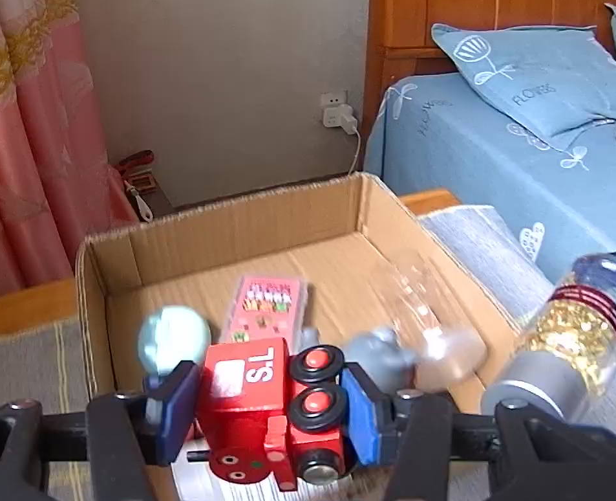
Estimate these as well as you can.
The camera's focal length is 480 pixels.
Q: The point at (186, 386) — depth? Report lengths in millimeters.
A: 120
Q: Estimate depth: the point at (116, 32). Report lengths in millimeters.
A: 990
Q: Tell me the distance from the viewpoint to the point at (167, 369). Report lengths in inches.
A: 11.9
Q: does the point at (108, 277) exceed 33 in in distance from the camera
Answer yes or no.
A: No
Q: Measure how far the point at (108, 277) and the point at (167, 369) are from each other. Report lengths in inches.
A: 4.3
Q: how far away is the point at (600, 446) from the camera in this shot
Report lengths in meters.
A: 0.075
